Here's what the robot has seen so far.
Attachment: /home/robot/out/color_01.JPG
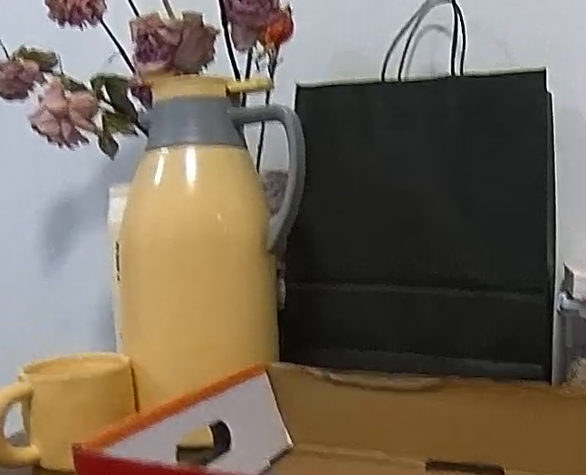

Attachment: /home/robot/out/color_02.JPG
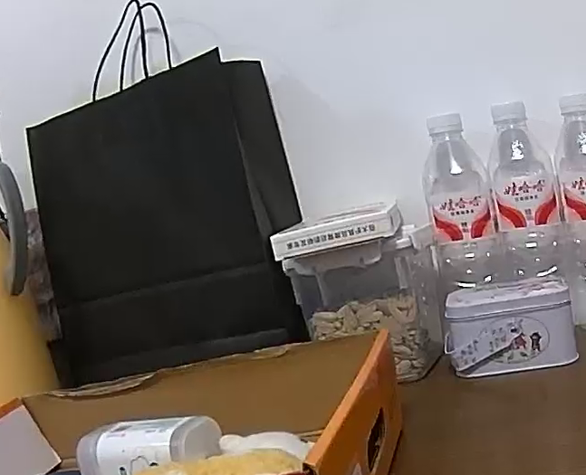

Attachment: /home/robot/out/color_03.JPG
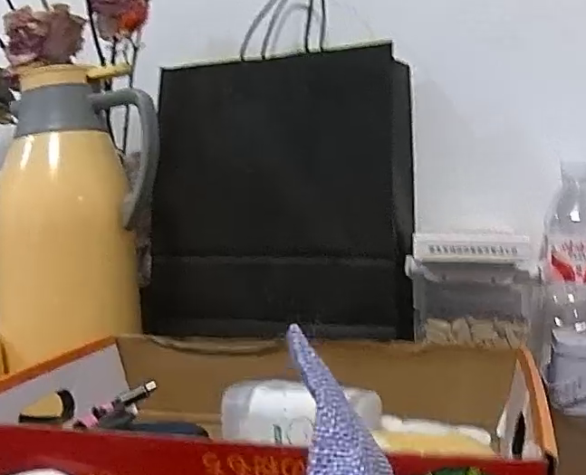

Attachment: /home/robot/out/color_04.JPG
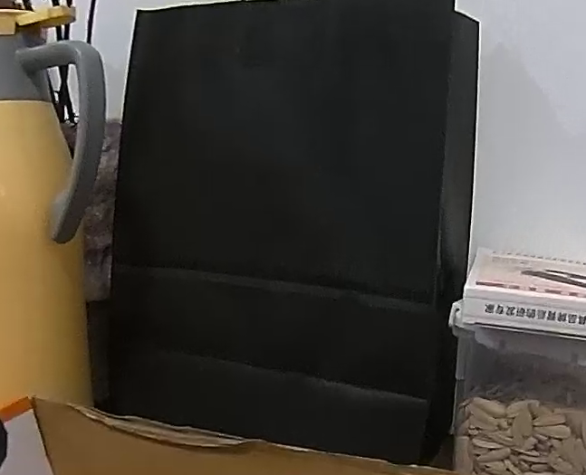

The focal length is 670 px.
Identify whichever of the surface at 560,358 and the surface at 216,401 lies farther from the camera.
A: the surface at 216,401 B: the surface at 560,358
A

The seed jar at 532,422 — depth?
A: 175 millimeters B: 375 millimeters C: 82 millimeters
B

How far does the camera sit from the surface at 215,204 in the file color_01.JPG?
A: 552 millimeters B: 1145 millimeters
A

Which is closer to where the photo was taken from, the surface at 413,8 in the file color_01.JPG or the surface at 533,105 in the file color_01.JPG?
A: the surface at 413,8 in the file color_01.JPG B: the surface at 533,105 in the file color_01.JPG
B

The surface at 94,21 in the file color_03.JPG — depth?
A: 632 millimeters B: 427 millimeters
A

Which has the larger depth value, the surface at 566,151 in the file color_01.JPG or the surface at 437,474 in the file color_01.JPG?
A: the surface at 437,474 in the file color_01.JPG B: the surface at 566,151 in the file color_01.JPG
B

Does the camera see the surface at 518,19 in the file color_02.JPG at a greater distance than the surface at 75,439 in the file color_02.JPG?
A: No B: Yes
B

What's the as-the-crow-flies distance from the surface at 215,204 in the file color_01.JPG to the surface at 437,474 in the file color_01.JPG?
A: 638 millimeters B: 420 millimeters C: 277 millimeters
C

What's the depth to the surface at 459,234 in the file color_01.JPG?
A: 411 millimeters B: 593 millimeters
B

